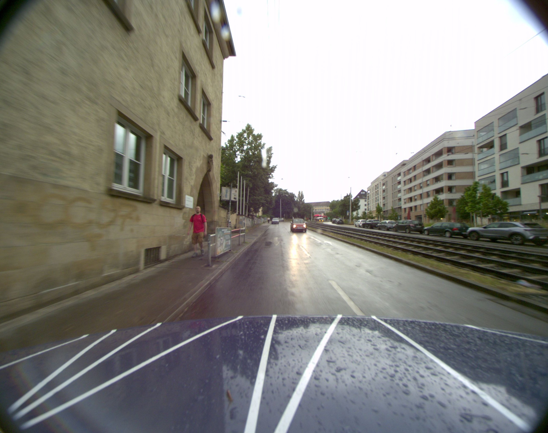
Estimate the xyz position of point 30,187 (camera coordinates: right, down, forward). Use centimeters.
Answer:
(-346, -44, 272)

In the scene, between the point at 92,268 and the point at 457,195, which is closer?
the point at 92,268

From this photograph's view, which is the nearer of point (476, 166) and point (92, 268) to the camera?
point (92, 268)

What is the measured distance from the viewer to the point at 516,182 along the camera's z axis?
27.2 metres

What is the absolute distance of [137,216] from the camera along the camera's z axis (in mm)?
4817

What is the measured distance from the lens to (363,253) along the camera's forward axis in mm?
8775

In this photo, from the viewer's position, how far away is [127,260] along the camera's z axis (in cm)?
451

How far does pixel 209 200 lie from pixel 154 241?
17.1ft

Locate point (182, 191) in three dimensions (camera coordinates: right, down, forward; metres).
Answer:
(-3.37, -1.00, 7.00)

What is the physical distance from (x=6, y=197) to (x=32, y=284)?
1.24 meters

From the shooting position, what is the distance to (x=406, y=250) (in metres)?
9.08

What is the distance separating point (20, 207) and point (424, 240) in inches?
730

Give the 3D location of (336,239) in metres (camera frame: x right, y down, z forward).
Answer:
(4.35, 1.46, 13.66)

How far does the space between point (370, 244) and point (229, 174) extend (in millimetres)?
19269

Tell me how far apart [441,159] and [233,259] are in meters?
55.4

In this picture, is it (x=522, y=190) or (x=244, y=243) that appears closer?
(x=244, y=243)

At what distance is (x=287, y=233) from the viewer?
1960cm

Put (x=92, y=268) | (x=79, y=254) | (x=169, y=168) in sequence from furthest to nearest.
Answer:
(x=169, y=168)
(x=92, y=268)
(x=79, y=254)

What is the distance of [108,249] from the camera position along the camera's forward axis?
13.1 feet

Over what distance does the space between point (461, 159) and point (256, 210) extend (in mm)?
45849

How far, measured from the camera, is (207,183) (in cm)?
993

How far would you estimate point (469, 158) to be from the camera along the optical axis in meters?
41.3

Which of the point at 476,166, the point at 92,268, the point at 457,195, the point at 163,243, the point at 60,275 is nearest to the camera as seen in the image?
the point at 60,275
